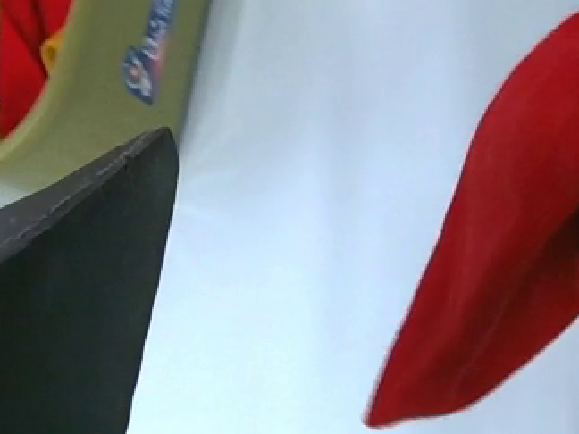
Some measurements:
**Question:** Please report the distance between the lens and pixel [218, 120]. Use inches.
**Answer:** 19.3

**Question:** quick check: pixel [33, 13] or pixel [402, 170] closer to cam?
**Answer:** pixel [402, 170]

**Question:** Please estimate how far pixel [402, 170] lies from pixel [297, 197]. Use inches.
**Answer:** 2.8

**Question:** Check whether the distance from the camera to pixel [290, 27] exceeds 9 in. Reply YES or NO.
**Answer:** YES.

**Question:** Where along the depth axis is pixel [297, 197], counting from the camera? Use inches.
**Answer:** 17.5

